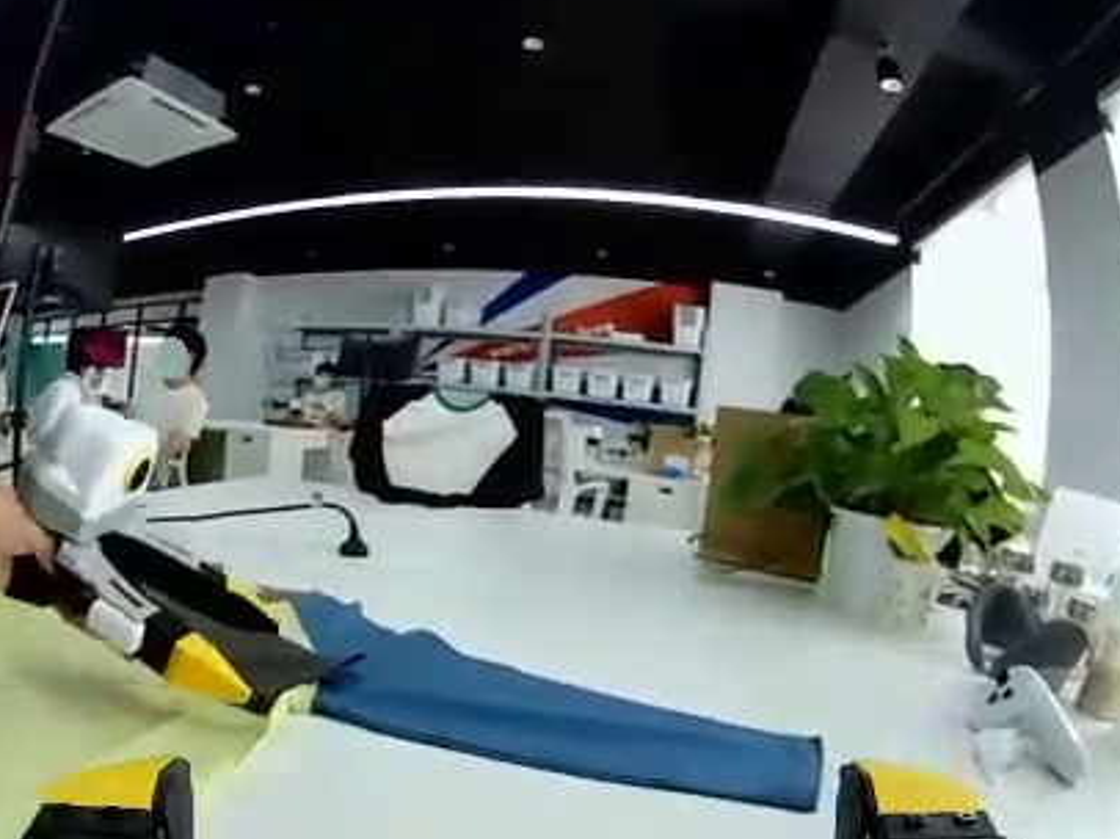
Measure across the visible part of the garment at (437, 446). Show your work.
Real span ≈ 45.2 cm
Opposite edges: (354, 442), (542, 451)
Span in pixels = √((542 - 354)² + (451 - 442)²) = 188 px
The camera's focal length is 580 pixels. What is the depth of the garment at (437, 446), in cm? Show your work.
Depth = focal length · real span / span in pixels = 580 · 45.2 / 188 = 139.4 cm
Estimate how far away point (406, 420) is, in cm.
138.8
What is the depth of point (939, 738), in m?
0.320
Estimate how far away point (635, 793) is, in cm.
27.6
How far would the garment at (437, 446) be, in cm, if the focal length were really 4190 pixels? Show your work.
Depth = focal length · real span / span in pixels = 4190 · 45.2 / 188 = 1007.4 cm
